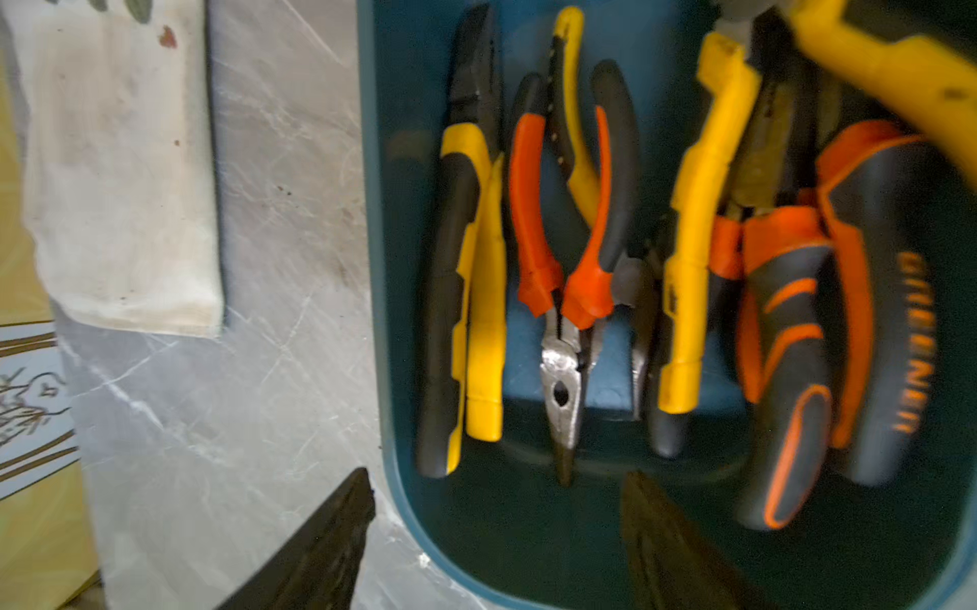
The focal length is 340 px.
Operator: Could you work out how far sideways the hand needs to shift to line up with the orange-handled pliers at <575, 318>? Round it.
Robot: It comes to 0.03 metres to the right.
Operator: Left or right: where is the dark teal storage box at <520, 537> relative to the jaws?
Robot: Hmm, right.
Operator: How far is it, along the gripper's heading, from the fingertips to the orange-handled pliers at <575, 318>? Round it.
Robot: Looks like 0.06 metres.
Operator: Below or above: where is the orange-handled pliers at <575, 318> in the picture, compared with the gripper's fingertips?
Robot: The orange-handled pliers at <575, 318> appears above the gripper's fingertips in the picture.
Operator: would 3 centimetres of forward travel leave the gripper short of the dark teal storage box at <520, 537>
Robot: No
